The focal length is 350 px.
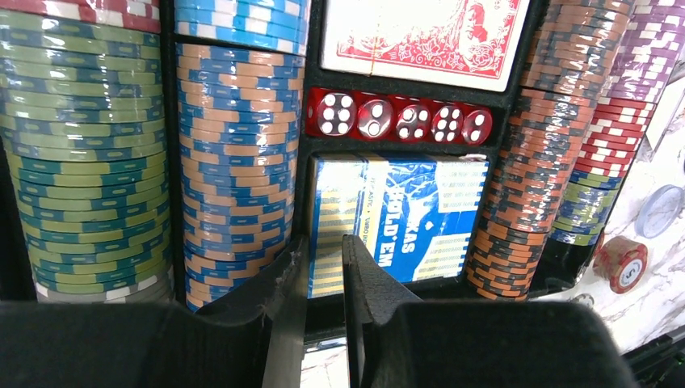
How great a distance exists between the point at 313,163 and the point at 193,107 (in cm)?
4.9

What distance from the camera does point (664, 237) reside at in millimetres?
331

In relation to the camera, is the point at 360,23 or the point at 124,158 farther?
the point at 360,23

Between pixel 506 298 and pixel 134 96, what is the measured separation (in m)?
0.191

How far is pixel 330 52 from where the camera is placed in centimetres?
12.5

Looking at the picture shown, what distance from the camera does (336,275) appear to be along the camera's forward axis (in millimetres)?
161

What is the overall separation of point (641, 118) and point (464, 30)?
106 millimetres

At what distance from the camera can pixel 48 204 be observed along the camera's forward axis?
3.62 inches

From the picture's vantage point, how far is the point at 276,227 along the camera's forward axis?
0.399 ft

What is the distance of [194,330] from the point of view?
0.133 ft

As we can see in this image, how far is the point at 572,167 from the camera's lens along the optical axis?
16.7 centimetres

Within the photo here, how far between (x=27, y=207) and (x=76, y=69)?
41 millimetres

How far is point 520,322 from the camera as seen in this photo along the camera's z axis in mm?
34

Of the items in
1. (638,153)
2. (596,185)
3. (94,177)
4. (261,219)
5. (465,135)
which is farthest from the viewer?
(638,153)

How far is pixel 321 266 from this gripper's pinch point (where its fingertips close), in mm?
14

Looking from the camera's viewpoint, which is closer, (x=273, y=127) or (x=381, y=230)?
(x=273, y=127)

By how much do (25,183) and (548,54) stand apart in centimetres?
19.2

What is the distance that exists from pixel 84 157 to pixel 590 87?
0.188m

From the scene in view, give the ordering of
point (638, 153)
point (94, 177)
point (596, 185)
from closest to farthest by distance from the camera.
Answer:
point (94, 177) < point (596, 185) < point (638, 153)

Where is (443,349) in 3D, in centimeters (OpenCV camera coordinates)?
(0.9, 1.4, 3.3)

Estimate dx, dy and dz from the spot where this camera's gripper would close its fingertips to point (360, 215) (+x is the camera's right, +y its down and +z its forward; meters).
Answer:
(0.014, -0.011, 0.004)

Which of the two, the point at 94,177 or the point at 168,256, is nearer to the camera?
the point at 94,177

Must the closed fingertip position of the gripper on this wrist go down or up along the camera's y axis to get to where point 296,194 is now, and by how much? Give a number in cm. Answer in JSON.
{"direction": "up", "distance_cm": 2.0}

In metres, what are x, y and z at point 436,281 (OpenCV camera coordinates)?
(0.049, 0.045, 0.187)

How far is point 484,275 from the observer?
189mm

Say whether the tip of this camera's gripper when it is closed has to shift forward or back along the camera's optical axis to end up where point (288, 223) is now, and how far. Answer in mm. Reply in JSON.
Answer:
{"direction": "back", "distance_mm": 20}

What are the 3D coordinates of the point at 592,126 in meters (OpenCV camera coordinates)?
(0.126, -0.037, 0.177)
